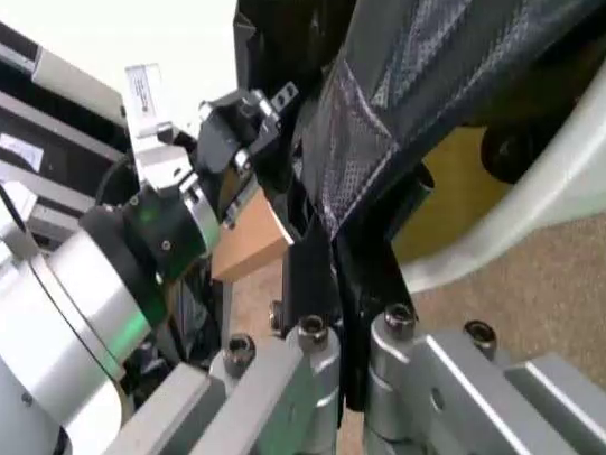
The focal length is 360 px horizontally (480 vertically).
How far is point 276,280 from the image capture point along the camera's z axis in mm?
821

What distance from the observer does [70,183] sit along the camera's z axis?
1.150 meters

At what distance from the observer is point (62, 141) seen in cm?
113.8

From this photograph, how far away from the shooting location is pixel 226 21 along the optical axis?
637 mm

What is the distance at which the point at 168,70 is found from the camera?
2.440 feet

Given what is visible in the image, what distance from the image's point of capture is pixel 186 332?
936 mm

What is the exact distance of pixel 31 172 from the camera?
3.527 ft

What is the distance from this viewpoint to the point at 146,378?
99.1cm
